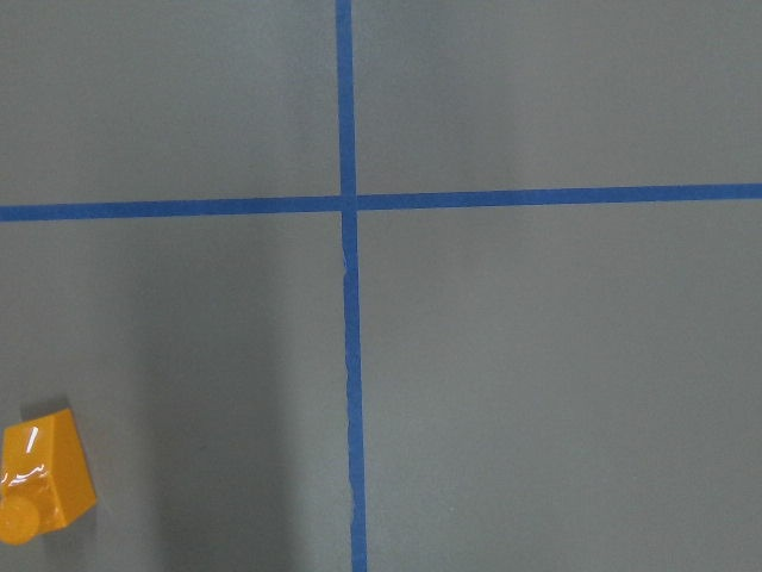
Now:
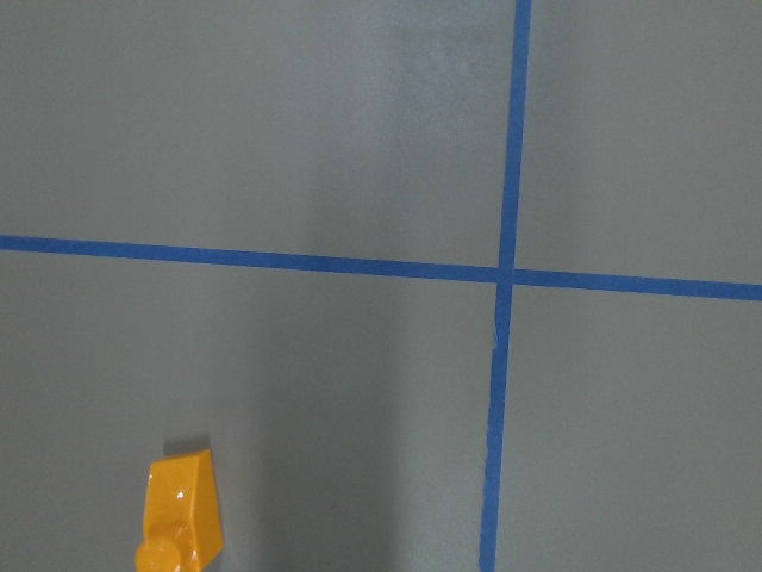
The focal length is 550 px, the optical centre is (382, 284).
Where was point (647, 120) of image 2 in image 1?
[470, 38]
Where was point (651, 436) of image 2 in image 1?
[498, 340]
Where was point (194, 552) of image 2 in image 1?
[57, 509]
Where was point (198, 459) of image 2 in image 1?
[54, 418]
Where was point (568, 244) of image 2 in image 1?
[406, 166]
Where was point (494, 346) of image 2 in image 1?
[345, 272]
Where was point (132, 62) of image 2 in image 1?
out of view
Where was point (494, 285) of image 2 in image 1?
[339, 213]
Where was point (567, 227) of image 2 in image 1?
[403, 149]
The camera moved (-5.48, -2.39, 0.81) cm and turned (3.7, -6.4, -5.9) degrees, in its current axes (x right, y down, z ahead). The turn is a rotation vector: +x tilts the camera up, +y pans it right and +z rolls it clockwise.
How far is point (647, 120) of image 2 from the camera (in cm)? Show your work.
Match in image 1: (470, 38)
Lens distortion: small
Without the rotation = (470, 38) rotated by (-3.7, 6.4, 5.9) degrees = (554, 87)
Parallax in x = 554 − 647 = -93 px
Pixels from centre = 554 − 382 = 172 px
Depth = (focal length × move right − pixels from centre × move ahead) ÷ parallax = (550 × (-5.48) − 172 × 0.81) ÷ (-93) = (-3014 − 139.32) ÷ (-93) = -3153.32 ÷ (-93) = 33.9 cm
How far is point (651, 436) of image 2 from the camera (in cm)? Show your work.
Match in image 1: (498, 340)
Lens distortion: small
Without the rotation = (498, 340) rotated by (-3.7, 6.4, 5.9) degrees = (557, 394)
Parallax in x = 557 − 651 = -94 px
Pixels from centre = 557 − 382 = 175 px
Depth = (focal length × move right − pixels from centre × move ahead) ÷ parallax = (550 × (-5.48) − 175 × 0.81) ÷ (-94) = (-3014 − 141.75) ÷ (-94) = -3155.75 ÷ (-94) = 33.6 cm
